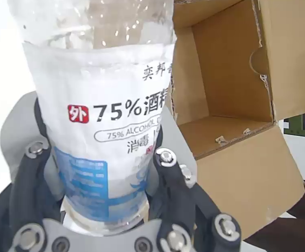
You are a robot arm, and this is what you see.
**the depth at the bottle seen at <95, 63>? Use a full sentence.**
Measured from the camera, the bottle seen at <95, 63> is 58 mm away.

**From where this photo was taken, how far away is the spot at pixel <39, 225>? Use a full sentence.**
In this image, the depth of the spot at pixel <39, 225> is roughly 57 mm.

**From where the camera stands, is the spot at pixel <104, 104> or the spot at pixel <20, 60> closer? Use a full sentence.**
Checking the spot at pixel <104, 104> against the spot at pixel <20, 60>, the one with less depth is the spot at pixel <104, 104>.

**What's the 3D distance the bottle seen at <95, 63> to the spot at pixel <3, 95>? Use a full sentence.**
distance from the bottle seen at <95, 63> to the spot at pixel <3, 95> is roughly 346 mm

**Which of these is closer to the viewer: the spot at pixel <232, 225> or the spot at pixel <3, 95>? Use a full sentence.**
Of the two, the spot at pixel <232, 225> and the spot at pixel <3, 95>, the one nearest the camera is the spot at pixel <232, 225>.

**how far the spot at pixel <18, 8> from the spot at pixel <20, 60>
Reply in plain English.**
Straight-line distance, the spot at pixel <18, 8> to the spot at pixel <20, 60>: 325 mm.

**Judging from the image, how far is the spot at pixel <39, 225> from the spot at pixel <104, 104>? Use a full sentence.**
The straight-line distance between the spot at pixel <39, 225> and the spot at pixel <104, 104> is 45 mm.

**How far away from the viewer does the spot at pixel <64, 51> sit? Use a full sentence.**
The spot at pixel <64, 51> is at a depth of 56 mm.

